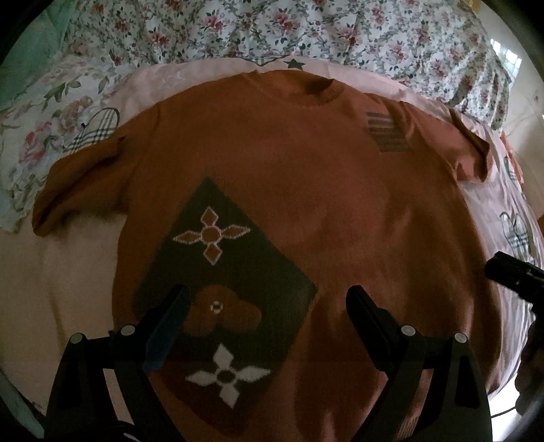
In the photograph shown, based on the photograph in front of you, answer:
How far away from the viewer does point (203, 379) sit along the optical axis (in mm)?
137

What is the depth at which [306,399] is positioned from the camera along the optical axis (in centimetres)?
13.4

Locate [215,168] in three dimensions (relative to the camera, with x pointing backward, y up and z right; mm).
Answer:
(-229, 69, -60)

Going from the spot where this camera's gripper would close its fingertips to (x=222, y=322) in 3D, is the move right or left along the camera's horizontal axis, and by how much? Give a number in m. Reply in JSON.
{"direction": "left", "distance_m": 0.038}

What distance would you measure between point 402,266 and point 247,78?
355 mm

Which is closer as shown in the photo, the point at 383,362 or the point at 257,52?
the point at 383,362

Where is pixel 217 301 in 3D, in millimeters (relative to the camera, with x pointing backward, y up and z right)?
(-172, -64, -44)

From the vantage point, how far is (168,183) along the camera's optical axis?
0.215m

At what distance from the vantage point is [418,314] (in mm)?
167

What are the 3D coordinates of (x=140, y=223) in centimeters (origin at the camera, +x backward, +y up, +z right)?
(-19.5, 0.5, -13.6)

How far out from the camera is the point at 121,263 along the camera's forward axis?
0.584 feet

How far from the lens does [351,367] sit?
14.9 cm

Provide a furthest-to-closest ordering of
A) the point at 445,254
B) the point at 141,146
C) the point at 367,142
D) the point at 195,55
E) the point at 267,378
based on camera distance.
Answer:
the point at 195,55
the point at 367,142
the point at 141,146
the point at 445,254
the point at 267,378

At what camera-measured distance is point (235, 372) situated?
143 millimetres

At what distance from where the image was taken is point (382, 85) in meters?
0.357

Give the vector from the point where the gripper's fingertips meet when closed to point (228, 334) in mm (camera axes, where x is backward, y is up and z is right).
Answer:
(-29, -55, -33)

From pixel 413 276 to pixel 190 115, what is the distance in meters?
0.360

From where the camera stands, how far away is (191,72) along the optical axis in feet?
1.040

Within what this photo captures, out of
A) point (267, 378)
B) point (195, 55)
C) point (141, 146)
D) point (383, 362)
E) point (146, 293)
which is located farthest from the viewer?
point (195, 55)

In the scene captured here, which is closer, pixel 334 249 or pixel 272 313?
pixel 272 313

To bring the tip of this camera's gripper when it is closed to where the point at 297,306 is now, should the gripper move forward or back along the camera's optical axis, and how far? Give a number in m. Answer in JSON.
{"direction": "forward", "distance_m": 0.045}

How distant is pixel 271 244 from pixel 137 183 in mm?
175

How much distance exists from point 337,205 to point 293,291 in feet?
0.354

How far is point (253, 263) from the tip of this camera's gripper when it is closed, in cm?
6.1

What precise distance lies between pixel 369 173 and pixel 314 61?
0.311m

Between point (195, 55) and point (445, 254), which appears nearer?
point (445, 254)

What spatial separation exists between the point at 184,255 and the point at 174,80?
1.164 ft
